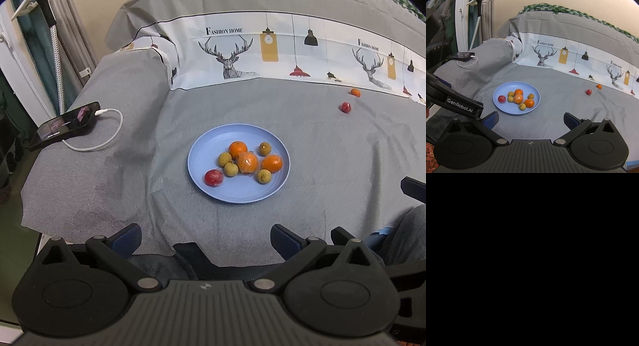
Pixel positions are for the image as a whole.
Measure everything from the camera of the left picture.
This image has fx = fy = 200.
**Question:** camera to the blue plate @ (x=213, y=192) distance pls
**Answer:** The camera is 357 mm from the blue plate @ (x=213, y=192).

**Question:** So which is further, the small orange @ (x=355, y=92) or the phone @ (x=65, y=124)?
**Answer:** The small orange is the farther one.

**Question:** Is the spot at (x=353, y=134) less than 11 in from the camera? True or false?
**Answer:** False

